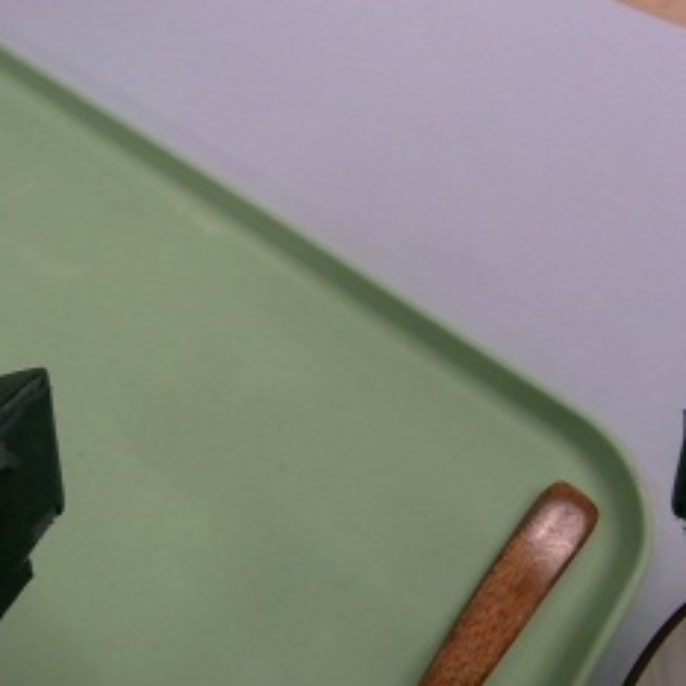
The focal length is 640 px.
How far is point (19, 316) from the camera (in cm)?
22.1
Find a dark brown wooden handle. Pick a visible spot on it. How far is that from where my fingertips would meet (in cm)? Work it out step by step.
Where the fingertips would meet: at (361, 390), depth ~ 11.2 cm
Dark brown wooden handle: at (557, 525), depth ~ 17.7 cm
Forward = object depth - fingertip depth = 17.7 - 11.2 = 6.5 cm
Right of the fingertips ~ 6.0 cm
Down from the fingertips ~ 4.1 cm
Total distance = sqrt(forward**2 + right**2 + down**2) = sqrt(6.5**2 + 6.0**2 + 4.1**2) = 9.7 cm
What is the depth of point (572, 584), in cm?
17.3
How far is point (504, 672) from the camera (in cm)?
16.2
